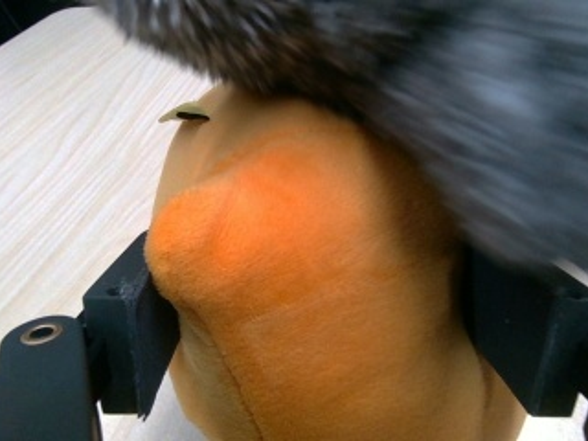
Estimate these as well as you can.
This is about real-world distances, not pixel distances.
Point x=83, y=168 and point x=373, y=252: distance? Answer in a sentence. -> A straight line from point x=83, y=168 to point x=373, y=252 would be 10.4in long.
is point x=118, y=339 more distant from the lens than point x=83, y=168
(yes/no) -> no
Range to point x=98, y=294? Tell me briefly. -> Point x=98, y=294 has a depth from the camera of 2.7in.
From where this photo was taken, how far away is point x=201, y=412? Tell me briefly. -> Point x=201, y=412 sits 3.3in from the camera.
